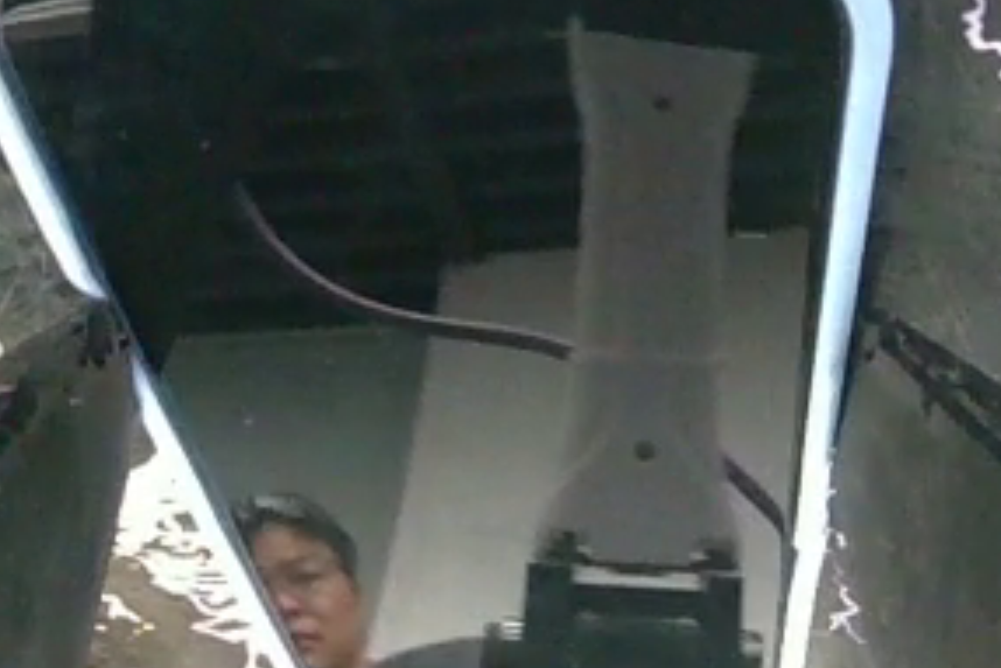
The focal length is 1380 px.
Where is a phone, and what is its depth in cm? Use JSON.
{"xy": [449, 155], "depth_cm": 12.1}
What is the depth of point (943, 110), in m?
0.125
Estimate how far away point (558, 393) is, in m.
0.146
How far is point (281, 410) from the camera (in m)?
0.153
